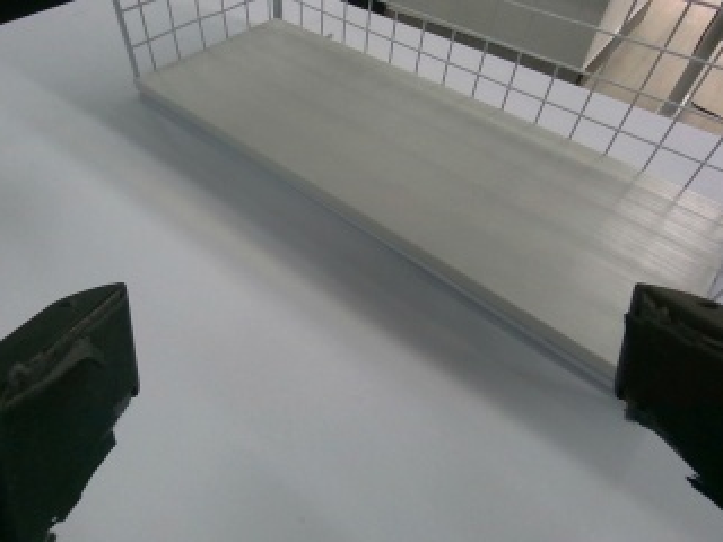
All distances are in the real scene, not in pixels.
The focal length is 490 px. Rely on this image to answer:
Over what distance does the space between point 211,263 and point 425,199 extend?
12.9 cm

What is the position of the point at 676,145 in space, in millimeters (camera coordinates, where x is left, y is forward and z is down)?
(-224, 362, -89)

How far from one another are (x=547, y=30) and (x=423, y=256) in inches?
65.05

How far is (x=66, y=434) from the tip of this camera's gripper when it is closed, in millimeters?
65

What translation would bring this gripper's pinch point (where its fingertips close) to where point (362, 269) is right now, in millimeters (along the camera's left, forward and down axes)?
(1, 160, -9)

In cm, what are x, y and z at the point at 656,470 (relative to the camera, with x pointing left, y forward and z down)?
(-12.4, 21.3, 8.4)

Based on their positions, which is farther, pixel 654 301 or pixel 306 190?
pixel 306 190

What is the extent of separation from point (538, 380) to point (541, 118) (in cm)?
21.5

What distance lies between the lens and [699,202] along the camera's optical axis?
1.009ft

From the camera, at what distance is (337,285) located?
0.265 metres

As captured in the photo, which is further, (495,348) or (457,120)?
(457,120)

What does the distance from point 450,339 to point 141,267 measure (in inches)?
6.74

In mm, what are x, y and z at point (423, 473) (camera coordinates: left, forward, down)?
(-26, 206, 84)

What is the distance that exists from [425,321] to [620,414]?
9.6 centimetres

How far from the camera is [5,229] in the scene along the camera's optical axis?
276mm

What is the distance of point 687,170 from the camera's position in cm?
34.1

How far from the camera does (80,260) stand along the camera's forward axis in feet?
0.870

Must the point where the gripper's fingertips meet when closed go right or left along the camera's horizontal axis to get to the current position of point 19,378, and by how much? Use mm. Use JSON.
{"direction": "left", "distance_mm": 44}

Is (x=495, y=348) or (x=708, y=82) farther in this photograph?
(x=708, y=82)

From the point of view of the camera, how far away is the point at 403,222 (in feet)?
0.908

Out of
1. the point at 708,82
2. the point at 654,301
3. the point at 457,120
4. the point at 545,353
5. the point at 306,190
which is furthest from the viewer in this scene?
the point at 708,82

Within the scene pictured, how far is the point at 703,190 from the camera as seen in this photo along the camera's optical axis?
1.080ft

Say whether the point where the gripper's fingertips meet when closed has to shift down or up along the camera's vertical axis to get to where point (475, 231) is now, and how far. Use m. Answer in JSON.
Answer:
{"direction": "up", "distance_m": 0.030}

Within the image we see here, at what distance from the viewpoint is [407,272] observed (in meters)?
0.274

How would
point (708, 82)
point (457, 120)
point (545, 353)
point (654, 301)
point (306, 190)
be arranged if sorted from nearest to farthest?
point (654, 301), point (545, 353), point (306, 190), point (457, 120), point (708, 82)

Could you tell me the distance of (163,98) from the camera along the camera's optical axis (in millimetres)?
346

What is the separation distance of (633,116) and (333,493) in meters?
0.358
